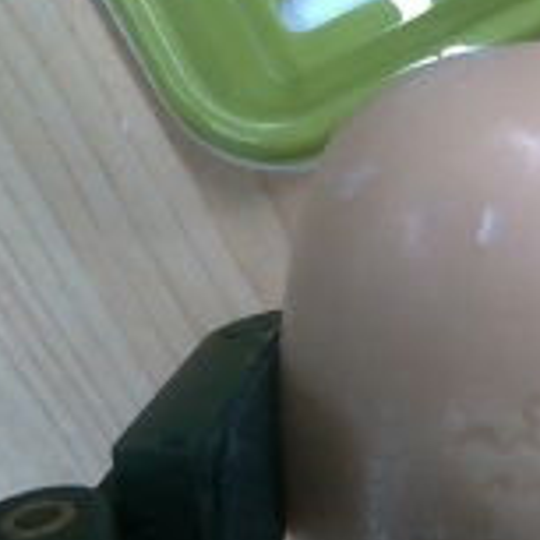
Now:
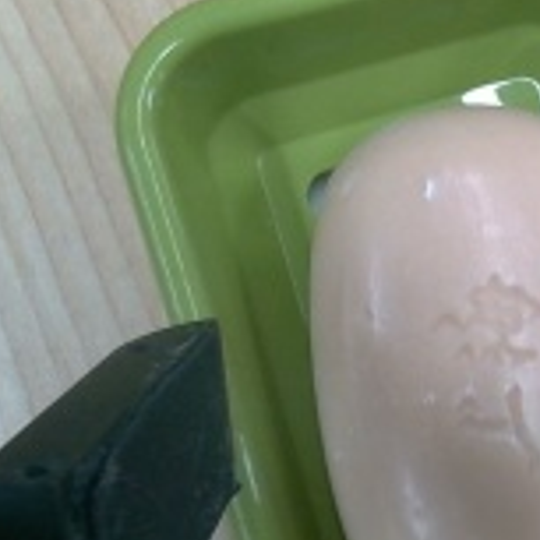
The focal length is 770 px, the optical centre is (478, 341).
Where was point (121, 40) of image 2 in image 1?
out of view
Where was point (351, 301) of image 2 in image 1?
moved
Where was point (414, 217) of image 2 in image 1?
moved
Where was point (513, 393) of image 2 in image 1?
moved
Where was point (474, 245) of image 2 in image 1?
moved
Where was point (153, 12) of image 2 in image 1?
out of view
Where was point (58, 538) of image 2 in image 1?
on the gripper
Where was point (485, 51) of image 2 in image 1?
out of view
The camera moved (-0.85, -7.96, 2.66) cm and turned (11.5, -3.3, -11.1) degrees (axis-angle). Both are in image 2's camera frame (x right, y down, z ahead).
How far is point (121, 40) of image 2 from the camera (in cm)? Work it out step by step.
In image 1: out of view, so can't triangulate
Depth ≈ 15.5 cm
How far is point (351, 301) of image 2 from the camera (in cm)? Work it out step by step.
In image 1: it moved, so can't triangulate
Depth ≈ 11.9 cm
